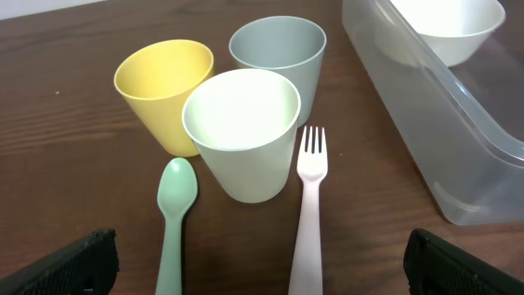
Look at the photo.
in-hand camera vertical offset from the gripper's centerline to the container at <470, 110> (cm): 1.3 up
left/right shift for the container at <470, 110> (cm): 12.0 right
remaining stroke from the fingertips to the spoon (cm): 13.3
